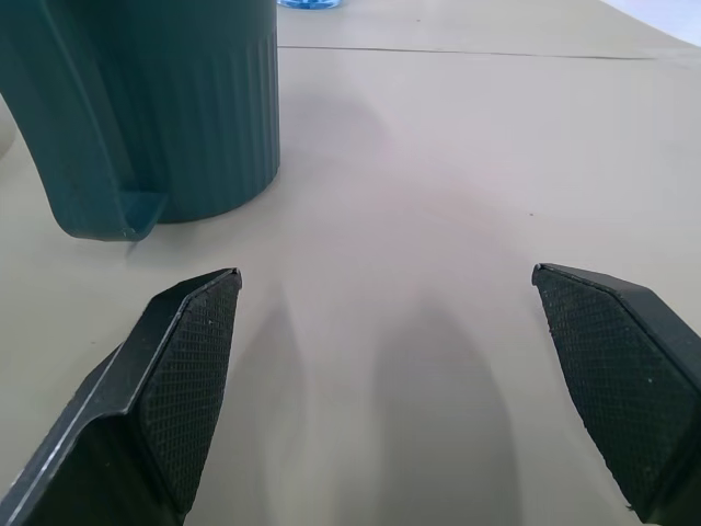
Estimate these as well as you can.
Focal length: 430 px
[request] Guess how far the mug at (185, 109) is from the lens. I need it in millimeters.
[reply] about 120 millimeters
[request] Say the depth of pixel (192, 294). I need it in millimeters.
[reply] about 76 millimeters
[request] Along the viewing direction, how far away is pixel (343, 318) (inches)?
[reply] about 5.0 inches
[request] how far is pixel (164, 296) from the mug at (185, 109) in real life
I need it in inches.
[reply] about 2.7 inches
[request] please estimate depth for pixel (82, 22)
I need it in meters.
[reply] about 0.093 meters
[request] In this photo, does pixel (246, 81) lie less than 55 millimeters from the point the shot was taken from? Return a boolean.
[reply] false
